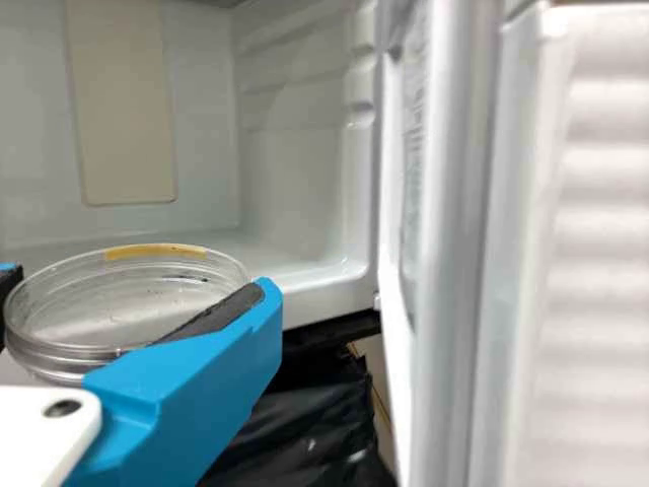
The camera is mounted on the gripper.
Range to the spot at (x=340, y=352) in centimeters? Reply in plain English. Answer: In camera coordinates, the spot at (x=340, y=352) has a depth of 39.7 centimeters.
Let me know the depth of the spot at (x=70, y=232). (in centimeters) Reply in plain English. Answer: The range from the camera to the spot at (x=70, y=232) is 50.4 centimeters.
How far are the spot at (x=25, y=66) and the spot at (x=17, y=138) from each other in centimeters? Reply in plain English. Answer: Measured in 3D, the distance from the spot at (x=25, y=66) to the spot at (x=17, y=138) is 7.3 centimeters.
